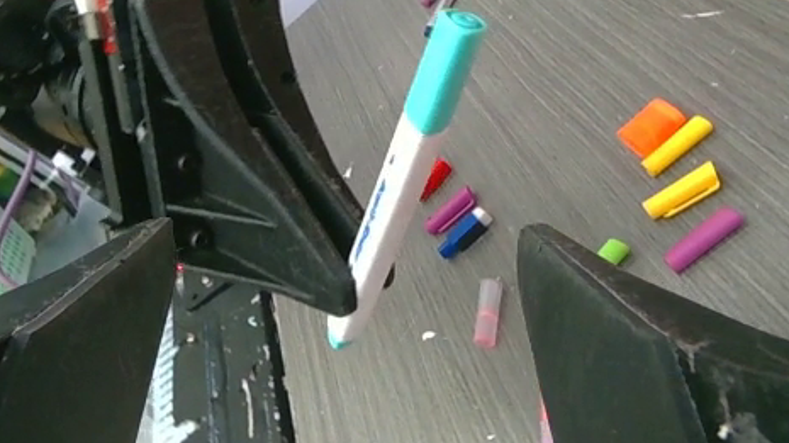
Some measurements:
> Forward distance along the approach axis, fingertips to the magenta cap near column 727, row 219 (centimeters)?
10.6 cm more.
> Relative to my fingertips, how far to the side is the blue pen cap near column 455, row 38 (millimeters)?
Should be 25 mm to the right.
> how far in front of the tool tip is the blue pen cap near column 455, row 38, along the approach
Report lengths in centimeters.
Roughly 3.6 cm ahead of the tips.
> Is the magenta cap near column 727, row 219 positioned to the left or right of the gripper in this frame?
Pretty sure it's right.
